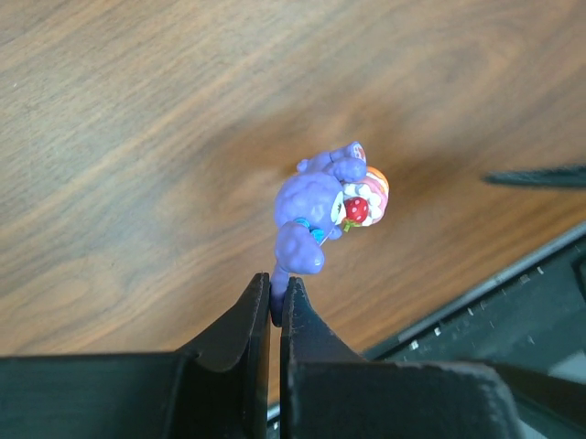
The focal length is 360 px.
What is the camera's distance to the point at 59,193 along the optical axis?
22.5 cm

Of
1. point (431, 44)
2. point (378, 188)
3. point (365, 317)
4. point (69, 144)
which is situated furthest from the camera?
point (365, 317)

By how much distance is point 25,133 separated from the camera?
0.693ft

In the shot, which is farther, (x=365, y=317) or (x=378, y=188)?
(x=365, y=317)

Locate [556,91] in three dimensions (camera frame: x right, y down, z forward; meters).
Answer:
(0.194, -0.099, 0.266)

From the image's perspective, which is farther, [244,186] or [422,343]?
[422,343]

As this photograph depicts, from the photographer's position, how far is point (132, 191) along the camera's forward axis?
233mm

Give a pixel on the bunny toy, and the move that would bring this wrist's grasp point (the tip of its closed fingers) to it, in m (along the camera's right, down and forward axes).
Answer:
(325, 206), offset (0.019, -0.031, -0.005)

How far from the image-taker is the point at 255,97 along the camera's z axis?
228mm

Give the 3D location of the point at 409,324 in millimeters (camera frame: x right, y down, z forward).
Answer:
(96, 89, 309)

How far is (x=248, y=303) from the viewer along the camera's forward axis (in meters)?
0.106

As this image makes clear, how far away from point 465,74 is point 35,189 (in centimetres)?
29.6

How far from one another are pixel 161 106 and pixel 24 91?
0.076 meters

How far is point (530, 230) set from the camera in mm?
302

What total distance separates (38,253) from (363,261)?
22.8cm

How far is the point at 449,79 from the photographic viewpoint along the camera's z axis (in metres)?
0.248

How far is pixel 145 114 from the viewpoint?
8.66 inches

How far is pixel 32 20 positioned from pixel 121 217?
0.391 feet
